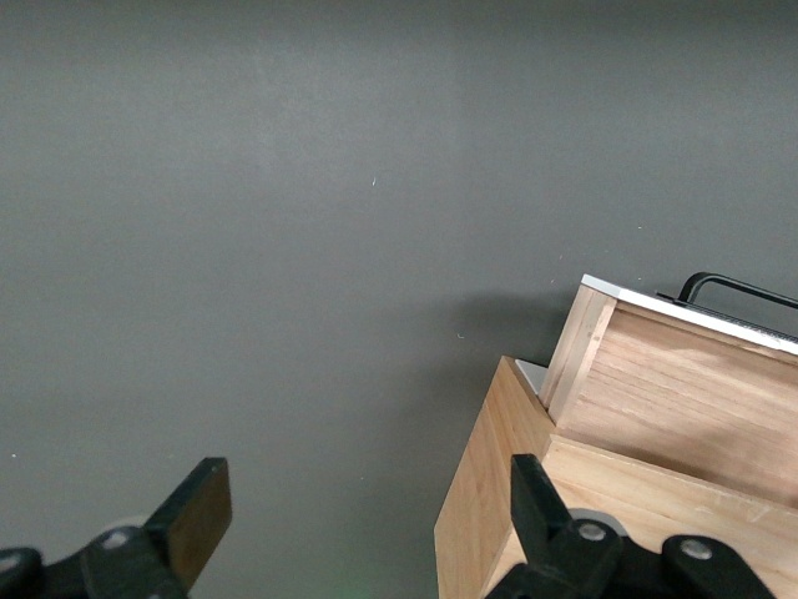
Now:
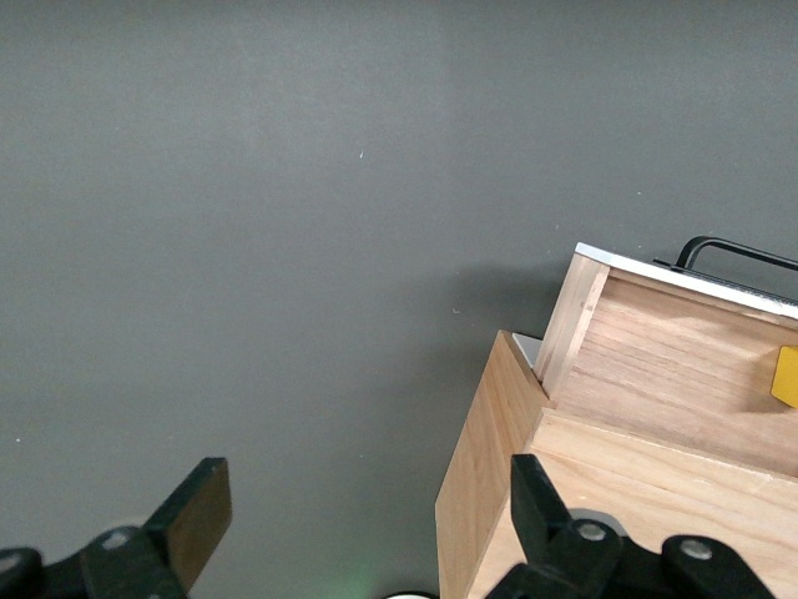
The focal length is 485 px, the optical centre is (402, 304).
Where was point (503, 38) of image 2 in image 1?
[513, 76]
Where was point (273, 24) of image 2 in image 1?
[294, 55]
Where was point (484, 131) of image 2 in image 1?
[493, 164]
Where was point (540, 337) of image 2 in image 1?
[544, 364]
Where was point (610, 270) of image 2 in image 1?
[617, 302]
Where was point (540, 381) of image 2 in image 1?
[546, 407]
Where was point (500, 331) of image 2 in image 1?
[503, 357]
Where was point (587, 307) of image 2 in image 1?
[595, 337]
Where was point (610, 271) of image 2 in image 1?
[617, 303]
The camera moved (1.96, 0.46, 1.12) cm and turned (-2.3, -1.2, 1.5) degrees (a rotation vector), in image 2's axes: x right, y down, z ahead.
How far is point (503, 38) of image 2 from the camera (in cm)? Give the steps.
In image 1: (513, 76)
Lens distortion: small
With the camera's turn undone = (513, 76) rotated by (2.3, 1.2, -1.5) degrees = (520, 47)
Parallax in x = 520 - 503 = 17 px
Pixels from centre = 520 - 402 = 118 px
Depth = (focal length * move right - pixels from centre * move ahead) / parallax = (485 * 1.96 - 118 * 1.12) / 17 = (950.6 - 132.16) / 17 = 818.44 / 17 = 48.1 cm
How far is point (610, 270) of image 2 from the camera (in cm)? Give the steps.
In image 1: (617, 302)
Lens distortion: small
With the camera's turn undone = (617, 302) rotated by (2.3, 1.2, -1.5) degrees = (629, 277)
Parallax in x = 629 - 610 = 19 px
Pixels from centre = 629 - 402 = 227 px
Depth = (focal length * move right - pixels from centre * move ahead) / parallax = (485 * 1.96 - 227 * 1.12) / 19 = (950.6 - 254.24) / 19 = 696.36 / 19 = 36.7 cm
